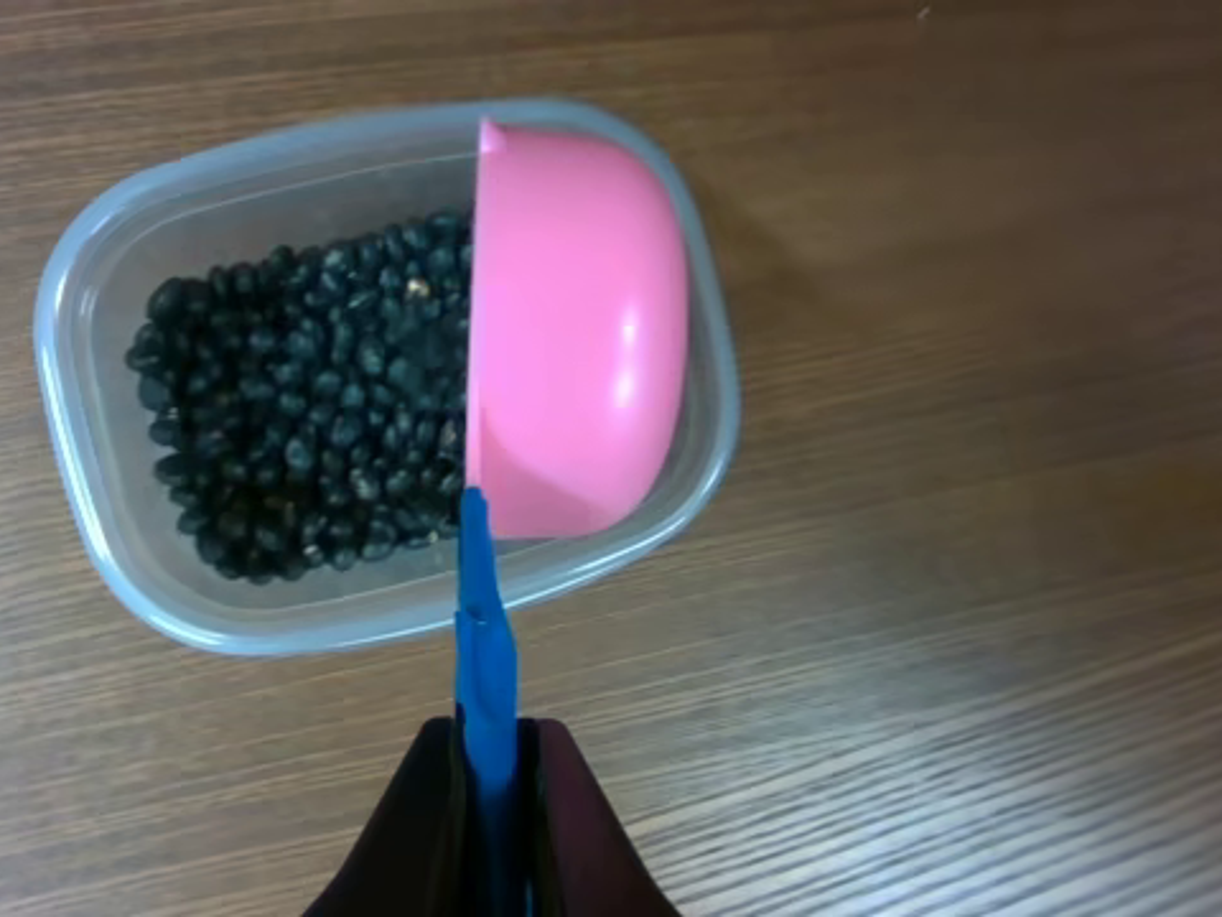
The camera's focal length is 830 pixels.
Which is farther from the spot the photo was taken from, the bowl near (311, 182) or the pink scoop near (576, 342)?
bowl
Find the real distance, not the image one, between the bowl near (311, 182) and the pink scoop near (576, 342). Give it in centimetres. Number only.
11.1
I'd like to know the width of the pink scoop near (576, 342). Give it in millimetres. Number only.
31
